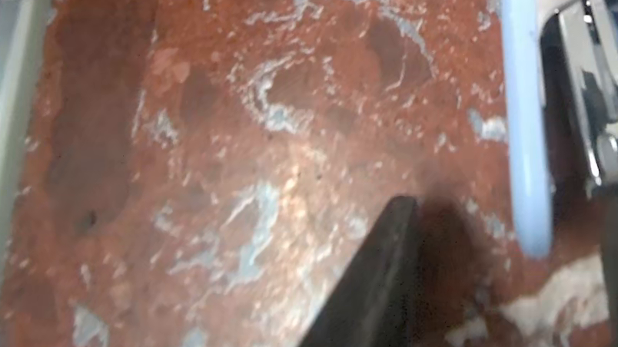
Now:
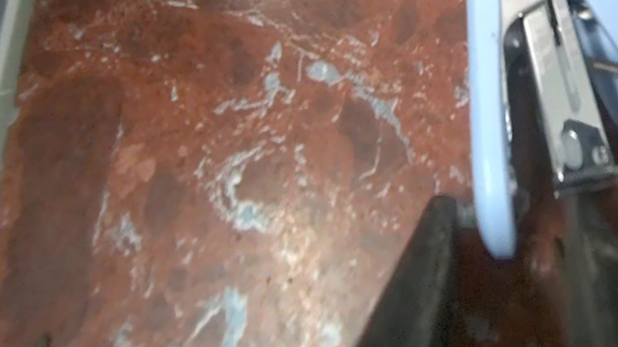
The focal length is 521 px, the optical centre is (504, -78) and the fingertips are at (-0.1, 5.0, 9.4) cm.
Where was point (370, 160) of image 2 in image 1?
[396, 74]
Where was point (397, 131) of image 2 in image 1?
[421, 49]
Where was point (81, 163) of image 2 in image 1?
[118, 62]
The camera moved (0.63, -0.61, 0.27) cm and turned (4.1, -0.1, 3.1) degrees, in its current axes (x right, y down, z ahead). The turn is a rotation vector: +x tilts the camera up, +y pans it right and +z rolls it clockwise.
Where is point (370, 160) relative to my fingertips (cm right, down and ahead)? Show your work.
In image 1: (396, 74)
Lens distortion: small, but non-square pixels can throw off triangulation
Depth by eye ≈ 10.8 cm
Right of the camera ≈ -2.8 cm
Down from the camera ≈ 4.6 cm
Offset = (right, down, depth) − fingertips = (-2.8, 4.6, 10.8) − (-0.1, 5.0, 9.4) = (-2.7, -0.4, 1.4) cm
Is that point where the fingertips would close? maybe
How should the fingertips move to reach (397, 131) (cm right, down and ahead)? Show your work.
In image 1: (421, 49)
Lens distortion: small, but non-square pixels can throw off triangulation
Depth by eye ≈ 11.1 cm
Right of the camera ≈ -2.3 cm
Down from the camera ≈ 4.2 cm
Offset = (right, down, depth) − fingertips = (-2.3, 4.2, 11.1) − (-0.1, 5.0, 9.4) = (-2.2, -0.8, 1.7) cm
Is that point where the fingertips would close? no
